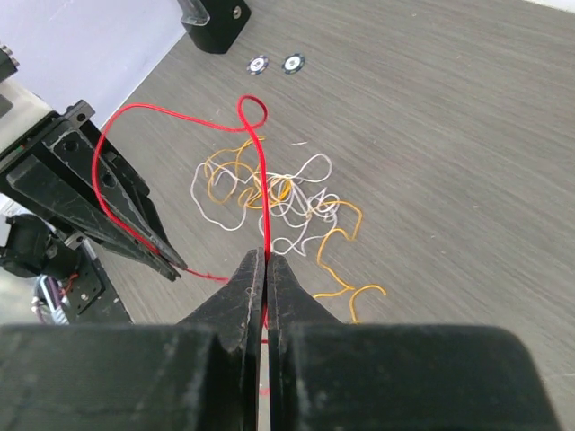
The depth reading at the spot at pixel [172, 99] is 748mm.
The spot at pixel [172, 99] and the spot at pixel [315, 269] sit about 465mm from each other.
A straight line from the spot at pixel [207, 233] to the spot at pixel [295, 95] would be 260mm long.
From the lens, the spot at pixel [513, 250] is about 416mm away.
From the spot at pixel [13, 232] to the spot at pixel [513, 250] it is 667mm.
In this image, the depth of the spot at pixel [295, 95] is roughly 621mm.
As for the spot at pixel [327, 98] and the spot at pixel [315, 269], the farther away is the spot at pixel [327, 98].
